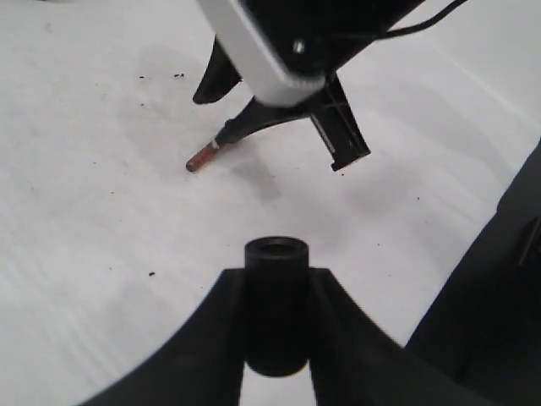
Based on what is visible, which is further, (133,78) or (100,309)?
(133,78)

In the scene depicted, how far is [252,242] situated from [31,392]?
0.143 meters

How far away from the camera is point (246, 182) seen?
13.12 inches

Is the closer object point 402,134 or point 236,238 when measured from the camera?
point 236,238

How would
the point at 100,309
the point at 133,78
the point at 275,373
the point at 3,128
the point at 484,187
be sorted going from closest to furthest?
the point at 275,373
the point at 100,309
the point at 3,128
the point at 133,78
the point at 484,187

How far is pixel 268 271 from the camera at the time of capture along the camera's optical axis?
0.339 feet

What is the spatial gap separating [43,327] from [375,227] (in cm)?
25.8

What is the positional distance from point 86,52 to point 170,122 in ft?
0.322

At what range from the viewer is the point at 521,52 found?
2.263 ft

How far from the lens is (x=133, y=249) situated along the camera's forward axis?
25.3 cm

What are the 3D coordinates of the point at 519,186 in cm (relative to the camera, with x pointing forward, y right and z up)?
(53.3, 31.4, -0.2)

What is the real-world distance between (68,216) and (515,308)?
36.2cm

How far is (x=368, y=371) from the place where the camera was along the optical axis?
0.069 meters

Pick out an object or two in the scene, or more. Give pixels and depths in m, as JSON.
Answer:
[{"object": "sleeve", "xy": [277, 317], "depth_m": 0.104}]

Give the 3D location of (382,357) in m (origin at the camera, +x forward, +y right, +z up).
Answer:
(0.073, 0.019, -0.030)

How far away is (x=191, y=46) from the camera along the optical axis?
0.436m

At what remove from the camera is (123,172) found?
28.9 cm

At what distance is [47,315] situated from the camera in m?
0.209
